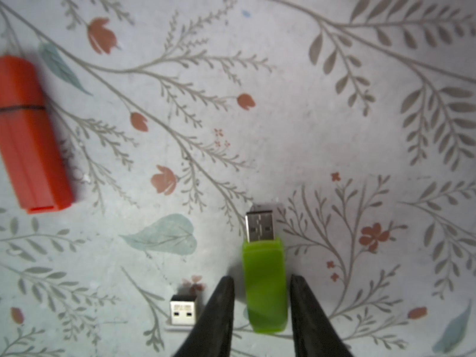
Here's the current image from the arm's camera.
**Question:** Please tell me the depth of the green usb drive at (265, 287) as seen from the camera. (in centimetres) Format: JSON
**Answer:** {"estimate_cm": 8.8}

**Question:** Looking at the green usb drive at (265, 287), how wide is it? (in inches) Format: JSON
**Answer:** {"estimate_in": 0.7}

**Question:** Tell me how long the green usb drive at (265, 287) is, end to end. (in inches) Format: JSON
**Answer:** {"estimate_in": 2.2}

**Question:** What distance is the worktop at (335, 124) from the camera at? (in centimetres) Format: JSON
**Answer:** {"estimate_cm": 8.2}

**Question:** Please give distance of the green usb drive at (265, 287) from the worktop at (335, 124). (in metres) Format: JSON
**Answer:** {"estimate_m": 0.072}

